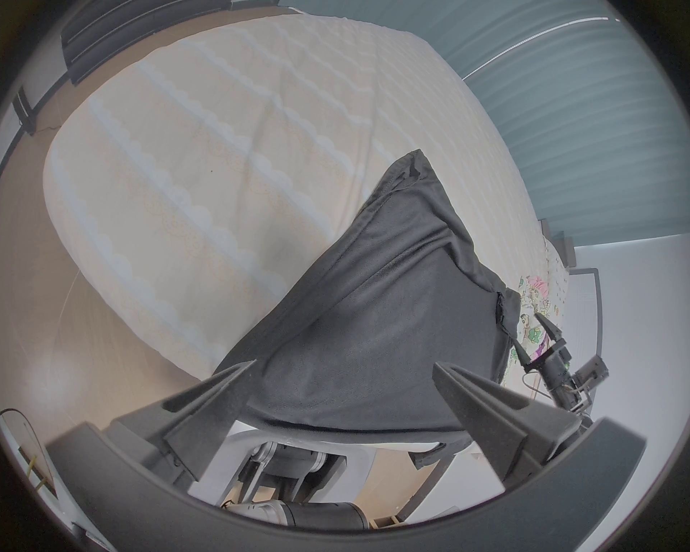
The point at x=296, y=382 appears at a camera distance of 153 millimetres.
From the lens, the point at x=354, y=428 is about 180 millimetres away.
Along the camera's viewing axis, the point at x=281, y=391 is 147 millimetres out.
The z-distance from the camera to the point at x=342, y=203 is 188 millimetres.
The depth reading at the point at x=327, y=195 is 181 millimetres.
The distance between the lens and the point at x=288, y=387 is 150 millimetres.
